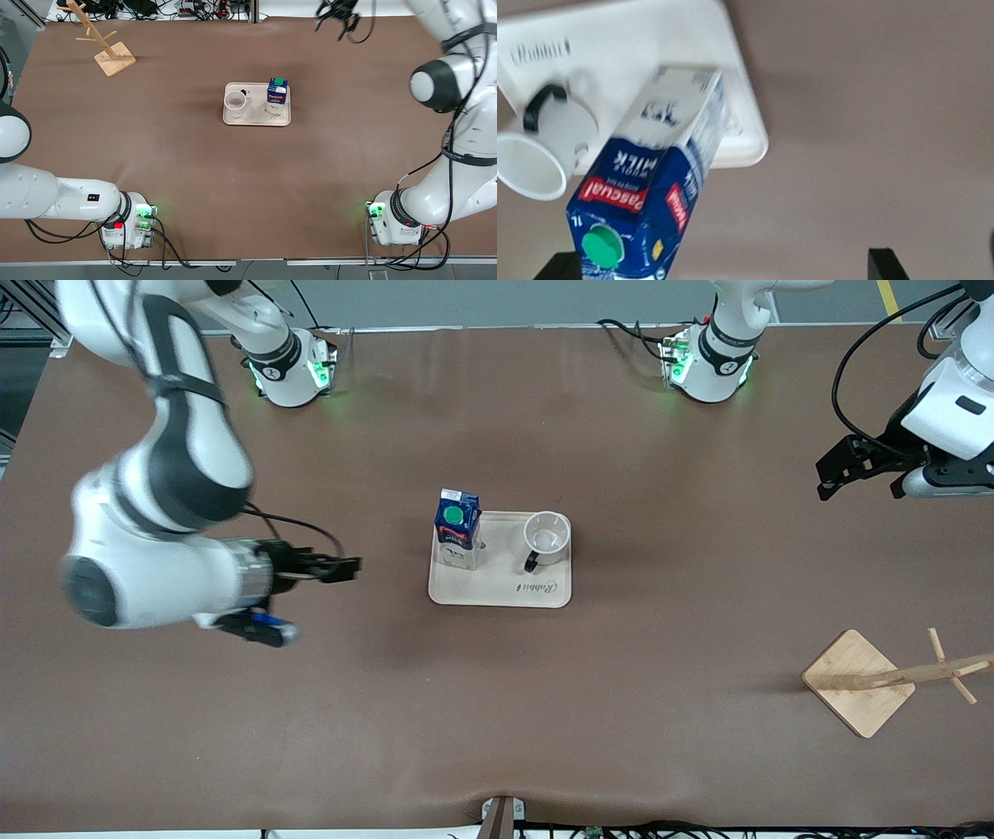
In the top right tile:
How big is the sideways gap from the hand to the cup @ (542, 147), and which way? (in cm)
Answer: Left: 21.1 centimetres.
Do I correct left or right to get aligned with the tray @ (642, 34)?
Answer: Left.
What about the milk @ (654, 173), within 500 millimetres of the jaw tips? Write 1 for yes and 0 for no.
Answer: 1
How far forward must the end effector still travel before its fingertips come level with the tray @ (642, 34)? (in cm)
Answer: About 34.9 centimetres.
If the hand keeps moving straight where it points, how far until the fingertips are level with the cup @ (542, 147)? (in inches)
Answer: About 13.4 inches.
